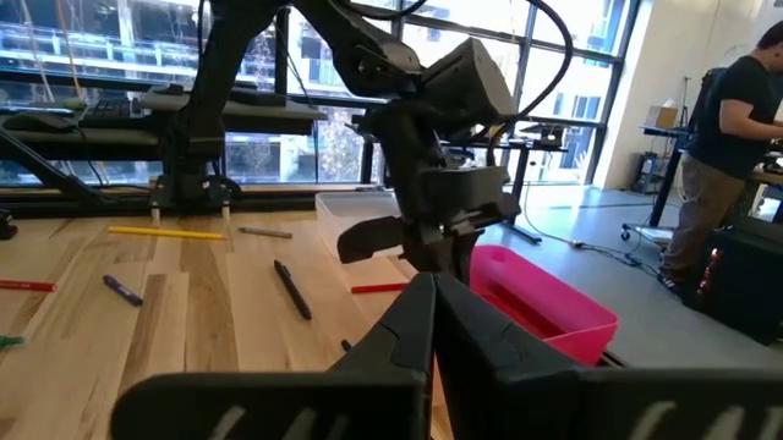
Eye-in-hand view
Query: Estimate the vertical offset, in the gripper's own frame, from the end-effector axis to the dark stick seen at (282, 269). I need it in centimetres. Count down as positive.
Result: 18.1
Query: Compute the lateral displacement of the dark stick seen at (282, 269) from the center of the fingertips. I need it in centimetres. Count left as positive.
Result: 16.2
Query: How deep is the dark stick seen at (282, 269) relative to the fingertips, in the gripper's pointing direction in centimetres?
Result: 35.7
